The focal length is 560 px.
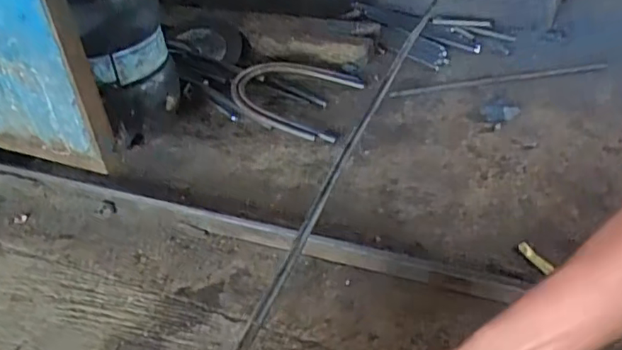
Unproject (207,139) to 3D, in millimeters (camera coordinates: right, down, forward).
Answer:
(-200, -70, 1083)

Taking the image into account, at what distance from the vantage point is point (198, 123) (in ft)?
3.64

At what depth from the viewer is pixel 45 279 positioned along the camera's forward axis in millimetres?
800

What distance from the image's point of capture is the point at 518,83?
113.6 centimetres

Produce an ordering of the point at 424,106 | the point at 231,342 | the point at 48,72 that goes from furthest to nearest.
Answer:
1. the point at 424,106
2. the point at 48,72
3. the point at 231,342

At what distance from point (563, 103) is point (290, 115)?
1.732 feet

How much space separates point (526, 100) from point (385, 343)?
2.069 ft

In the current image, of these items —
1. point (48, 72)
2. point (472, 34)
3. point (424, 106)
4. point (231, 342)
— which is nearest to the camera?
point (231, 342)

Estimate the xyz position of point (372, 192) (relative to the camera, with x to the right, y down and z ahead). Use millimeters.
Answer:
(99, 28, 899)

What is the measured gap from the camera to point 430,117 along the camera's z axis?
1.08m

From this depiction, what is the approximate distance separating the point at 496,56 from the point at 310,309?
0.79 m

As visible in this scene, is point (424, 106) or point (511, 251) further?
point (424, 106)

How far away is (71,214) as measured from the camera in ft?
2.99

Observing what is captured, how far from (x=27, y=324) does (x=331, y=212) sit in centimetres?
44.5

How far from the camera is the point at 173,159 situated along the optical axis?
3.405ft

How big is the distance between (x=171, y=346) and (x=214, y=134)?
494mm

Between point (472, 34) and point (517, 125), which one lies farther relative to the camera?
point (472, 34)

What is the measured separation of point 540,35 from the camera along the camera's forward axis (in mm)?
1305

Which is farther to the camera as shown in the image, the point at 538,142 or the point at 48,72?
the point at 538,142

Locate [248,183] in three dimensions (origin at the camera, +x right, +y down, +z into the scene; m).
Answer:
(-0.110, 0.014, 0.974)

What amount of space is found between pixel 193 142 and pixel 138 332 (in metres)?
0.44

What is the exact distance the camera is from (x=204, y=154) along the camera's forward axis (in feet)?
3.44

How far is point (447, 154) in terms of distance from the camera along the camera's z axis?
975 millimetres
